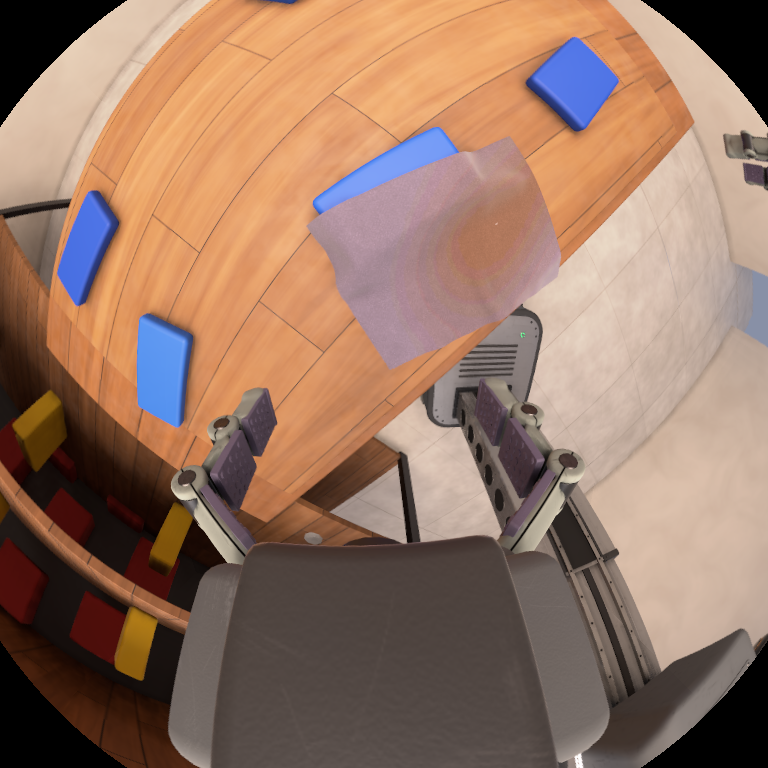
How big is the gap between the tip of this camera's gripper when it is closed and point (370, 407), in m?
0.27

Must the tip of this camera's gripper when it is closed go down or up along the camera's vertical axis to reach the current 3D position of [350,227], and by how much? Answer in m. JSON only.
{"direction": "up", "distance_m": 0.170}

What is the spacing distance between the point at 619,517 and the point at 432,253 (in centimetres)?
245.1

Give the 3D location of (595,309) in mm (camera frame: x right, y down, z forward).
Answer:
(1038, -366, 1058)

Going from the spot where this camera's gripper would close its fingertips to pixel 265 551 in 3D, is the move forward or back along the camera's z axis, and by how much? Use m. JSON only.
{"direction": "back", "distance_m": 0.113}

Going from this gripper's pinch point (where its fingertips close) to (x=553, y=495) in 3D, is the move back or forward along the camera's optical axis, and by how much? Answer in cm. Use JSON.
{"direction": "back", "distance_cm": 6.6}

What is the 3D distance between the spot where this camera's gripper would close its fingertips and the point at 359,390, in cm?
25.1

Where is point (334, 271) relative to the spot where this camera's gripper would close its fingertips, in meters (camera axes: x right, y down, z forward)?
(-0.054, -0.141, 0.167)

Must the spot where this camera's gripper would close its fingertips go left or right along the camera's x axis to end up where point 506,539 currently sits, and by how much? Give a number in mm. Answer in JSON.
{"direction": "right", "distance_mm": 39}

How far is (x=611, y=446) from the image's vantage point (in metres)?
1.57

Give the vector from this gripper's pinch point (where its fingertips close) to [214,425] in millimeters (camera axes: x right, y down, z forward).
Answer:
(-67, 9, -38)

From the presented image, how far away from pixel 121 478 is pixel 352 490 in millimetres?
1187

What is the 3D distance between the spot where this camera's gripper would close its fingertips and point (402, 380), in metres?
0.25

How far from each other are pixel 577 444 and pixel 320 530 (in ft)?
5.41

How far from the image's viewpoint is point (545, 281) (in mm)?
329

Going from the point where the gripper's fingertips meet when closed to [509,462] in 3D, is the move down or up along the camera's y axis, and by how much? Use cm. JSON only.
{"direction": "down", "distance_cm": 2.4}

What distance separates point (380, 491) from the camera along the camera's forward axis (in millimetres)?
1574

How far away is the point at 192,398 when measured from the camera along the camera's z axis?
15.06 inches

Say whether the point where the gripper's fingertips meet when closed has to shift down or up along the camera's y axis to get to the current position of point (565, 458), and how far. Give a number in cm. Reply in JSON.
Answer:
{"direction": "down", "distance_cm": 1.7}

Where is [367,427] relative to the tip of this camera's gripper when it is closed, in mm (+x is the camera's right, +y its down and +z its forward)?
(-20, 58, 283)
